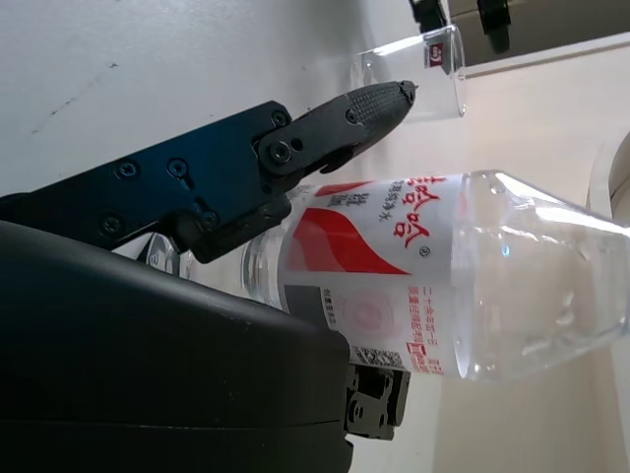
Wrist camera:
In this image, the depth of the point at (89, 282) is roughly 5 centimeters.
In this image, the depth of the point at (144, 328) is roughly 6 centimeters.
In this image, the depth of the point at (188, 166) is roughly 8 centimeters.
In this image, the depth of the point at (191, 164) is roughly 8 centimeters.
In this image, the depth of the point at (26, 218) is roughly 6 centimeters.
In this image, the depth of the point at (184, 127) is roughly 16 centimeters.
